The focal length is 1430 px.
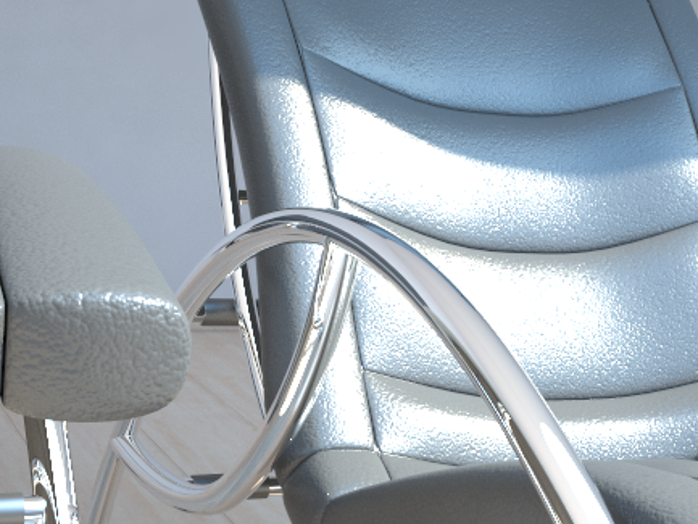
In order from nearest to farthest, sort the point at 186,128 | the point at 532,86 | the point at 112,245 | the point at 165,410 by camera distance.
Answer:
the point at 112,245, the point at 532,86, the point at 165,410, the point at 186,128

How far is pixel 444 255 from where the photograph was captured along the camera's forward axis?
1614 mm

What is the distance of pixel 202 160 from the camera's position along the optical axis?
4293mm

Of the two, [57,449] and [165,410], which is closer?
[57,449]

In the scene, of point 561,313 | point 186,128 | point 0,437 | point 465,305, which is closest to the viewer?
point 465,305

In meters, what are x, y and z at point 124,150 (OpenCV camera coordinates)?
(-0.64, -0.32, 4.21)

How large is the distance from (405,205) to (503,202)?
0.46 feet

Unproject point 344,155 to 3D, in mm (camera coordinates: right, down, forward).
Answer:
(-4, -118, 1599)

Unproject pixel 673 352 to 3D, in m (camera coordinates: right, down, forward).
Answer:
(0.38, 0.11, 1.65)

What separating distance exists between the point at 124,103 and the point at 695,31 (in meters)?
2.53

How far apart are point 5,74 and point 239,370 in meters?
1.05

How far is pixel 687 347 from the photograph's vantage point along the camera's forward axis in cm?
166

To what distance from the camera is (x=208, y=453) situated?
2975 millimetres

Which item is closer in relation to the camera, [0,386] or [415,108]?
[0,386]

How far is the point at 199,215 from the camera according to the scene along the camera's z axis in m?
4.32

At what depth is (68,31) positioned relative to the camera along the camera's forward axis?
4.11 metres

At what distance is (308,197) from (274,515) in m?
1.17

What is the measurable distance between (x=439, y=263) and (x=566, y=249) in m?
0.19

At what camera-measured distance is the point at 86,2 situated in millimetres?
4108

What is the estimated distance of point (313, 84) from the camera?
5.36 feet

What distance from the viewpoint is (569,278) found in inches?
65.9

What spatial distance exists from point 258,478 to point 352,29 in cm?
60

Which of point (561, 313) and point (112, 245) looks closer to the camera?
point (112, 245)
